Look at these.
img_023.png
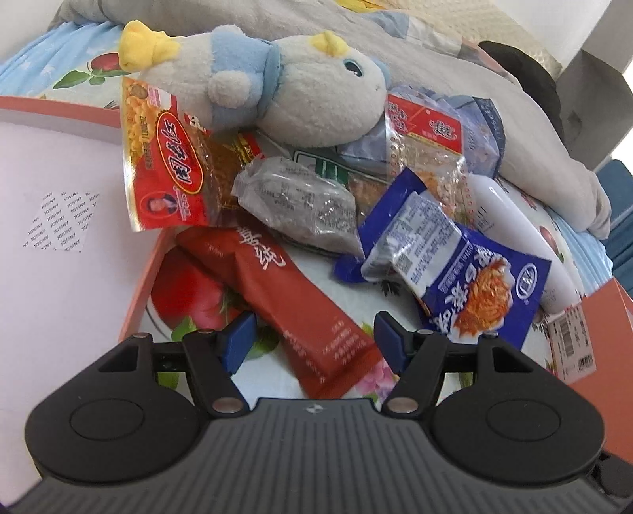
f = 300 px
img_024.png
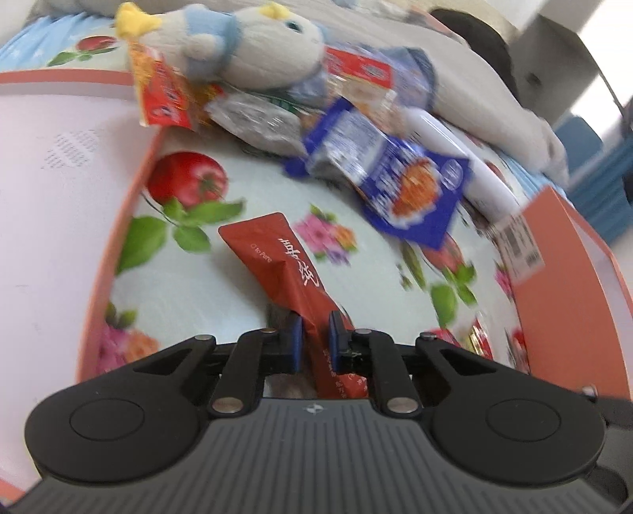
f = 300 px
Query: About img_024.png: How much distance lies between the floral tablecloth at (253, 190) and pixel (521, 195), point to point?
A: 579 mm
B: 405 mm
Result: A
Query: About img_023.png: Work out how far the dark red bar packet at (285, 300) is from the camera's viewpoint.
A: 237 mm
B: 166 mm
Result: B
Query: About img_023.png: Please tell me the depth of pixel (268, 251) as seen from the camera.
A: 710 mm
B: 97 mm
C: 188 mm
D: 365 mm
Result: C
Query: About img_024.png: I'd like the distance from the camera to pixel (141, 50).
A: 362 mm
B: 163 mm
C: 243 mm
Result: B
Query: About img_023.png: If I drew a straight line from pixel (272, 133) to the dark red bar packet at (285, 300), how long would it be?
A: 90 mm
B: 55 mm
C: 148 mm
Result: C
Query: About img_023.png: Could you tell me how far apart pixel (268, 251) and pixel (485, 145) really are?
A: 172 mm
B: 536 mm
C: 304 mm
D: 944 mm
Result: C
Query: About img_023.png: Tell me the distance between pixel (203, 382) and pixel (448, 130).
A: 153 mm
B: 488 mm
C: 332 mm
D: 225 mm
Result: C
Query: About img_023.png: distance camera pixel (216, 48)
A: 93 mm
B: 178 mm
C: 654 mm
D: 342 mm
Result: B
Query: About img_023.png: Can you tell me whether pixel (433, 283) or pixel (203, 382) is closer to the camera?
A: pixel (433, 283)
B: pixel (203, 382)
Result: B
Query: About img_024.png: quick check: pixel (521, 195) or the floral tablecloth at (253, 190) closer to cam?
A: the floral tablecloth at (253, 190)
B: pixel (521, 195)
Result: A
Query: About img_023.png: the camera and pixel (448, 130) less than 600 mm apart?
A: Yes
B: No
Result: A
